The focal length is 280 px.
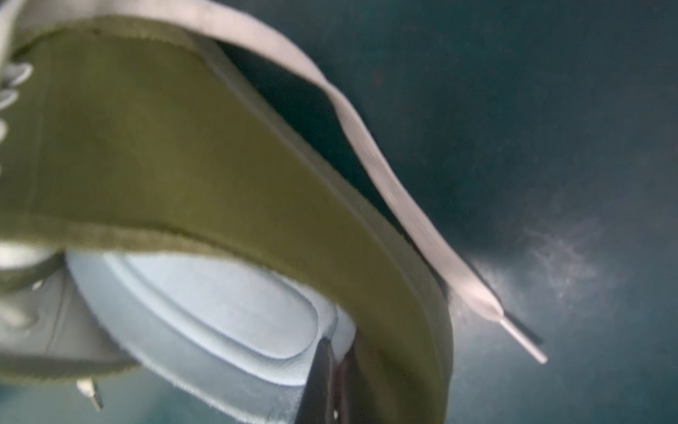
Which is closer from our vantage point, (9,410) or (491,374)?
(491,374)

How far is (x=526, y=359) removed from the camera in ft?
0.400

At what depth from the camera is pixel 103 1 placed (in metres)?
0.074

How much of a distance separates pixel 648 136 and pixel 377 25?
0.094m

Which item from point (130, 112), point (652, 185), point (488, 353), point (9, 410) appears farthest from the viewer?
point (9, 410)

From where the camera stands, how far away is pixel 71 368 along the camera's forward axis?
0.108 meters

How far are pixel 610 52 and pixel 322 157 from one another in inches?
3.94

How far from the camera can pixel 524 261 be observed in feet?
0.367

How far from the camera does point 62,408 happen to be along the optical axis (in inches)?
11.92

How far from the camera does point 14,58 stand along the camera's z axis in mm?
65

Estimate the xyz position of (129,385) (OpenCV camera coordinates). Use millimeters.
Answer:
(-180, 137, 238)

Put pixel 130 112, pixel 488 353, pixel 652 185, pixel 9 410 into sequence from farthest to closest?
pixel 9 410 → pixel 488 353 → pixel 652 185 → pixel 130 112

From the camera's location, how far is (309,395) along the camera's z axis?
7.1 cm

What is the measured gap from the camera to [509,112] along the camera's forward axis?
0.326ft

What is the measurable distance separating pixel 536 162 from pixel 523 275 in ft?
0.135

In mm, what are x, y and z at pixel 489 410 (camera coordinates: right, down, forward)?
(68, 83, 134)

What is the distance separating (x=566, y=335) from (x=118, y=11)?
186 mm

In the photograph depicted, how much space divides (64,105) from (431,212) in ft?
0.394

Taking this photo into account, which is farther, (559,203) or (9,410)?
(9,410)

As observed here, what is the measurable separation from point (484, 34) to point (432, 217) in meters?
0.063

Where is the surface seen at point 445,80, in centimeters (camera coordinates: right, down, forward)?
(3.9, -4.5, 10.2)

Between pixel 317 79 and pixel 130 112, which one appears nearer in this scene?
pixel 130 112

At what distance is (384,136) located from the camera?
0.375 ft
